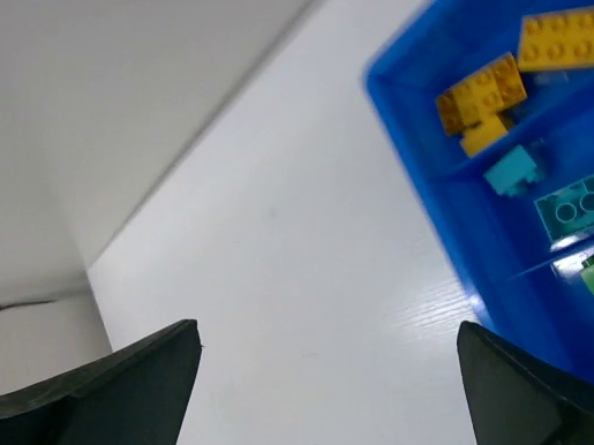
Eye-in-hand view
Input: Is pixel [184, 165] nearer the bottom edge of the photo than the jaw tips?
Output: No.
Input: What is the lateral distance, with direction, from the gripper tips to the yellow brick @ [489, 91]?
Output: Right 10.8 centimetres.
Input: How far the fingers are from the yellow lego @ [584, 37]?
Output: 26.7 centimetres.
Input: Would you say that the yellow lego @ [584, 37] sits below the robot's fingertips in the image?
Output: No.
